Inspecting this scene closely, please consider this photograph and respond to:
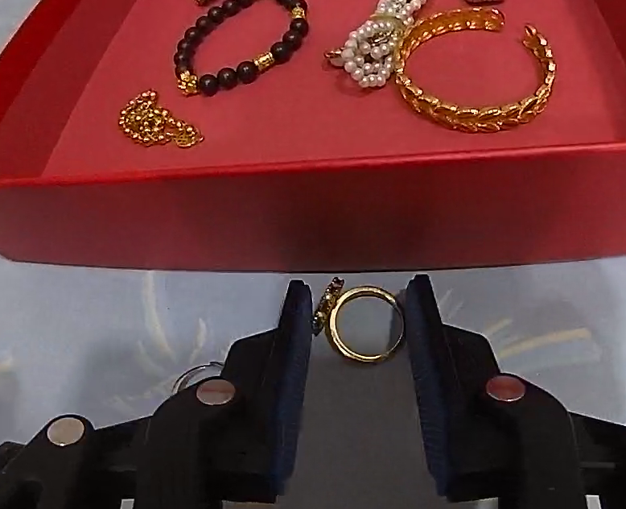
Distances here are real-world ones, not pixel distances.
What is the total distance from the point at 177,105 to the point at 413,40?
9.7 centimetres

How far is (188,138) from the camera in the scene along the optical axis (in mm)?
176

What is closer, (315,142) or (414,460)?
(414,460)

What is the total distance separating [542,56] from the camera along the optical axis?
0.15 metres

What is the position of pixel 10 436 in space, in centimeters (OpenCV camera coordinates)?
(-10.0, 6.4, 13.6)

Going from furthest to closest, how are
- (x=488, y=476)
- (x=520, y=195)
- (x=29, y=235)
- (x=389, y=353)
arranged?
(x=29, y=235)
(x=389, y=353)
(x=520, y=195)
(x=488, y=476)

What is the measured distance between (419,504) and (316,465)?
27 millimetres

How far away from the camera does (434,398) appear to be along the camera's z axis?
85 millimetres

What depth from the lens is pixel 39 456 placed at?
0.07 metres

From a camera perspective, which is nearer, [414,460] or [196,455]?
[196,455]

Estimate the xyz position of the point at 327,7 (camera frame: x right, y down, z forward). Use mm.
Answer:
(5, -107, 198)

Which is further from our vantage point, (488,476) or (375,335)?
(375,335)

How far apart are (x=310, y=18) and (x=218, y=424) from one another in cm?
17.6

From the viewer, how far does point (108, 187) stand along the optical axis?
11.0cm

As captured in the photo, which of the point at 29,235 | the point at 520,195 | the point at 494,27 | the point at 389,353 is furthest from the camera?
the point at 494,27

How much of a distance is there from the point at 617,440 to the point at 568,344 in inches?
1.83

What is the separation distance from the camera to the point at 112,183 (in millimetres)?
108

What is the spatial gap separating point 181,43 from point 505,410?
0.19 meters

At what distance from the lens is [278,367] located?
9.2 centimetres

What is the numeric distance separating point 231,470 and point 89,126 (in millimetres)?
175

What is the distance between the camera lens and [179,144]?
0.18m

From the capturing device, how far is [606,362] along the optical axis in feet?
0.35

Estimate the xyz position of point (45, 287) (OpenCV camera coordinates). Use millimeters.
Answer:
(-97, 15, 162)
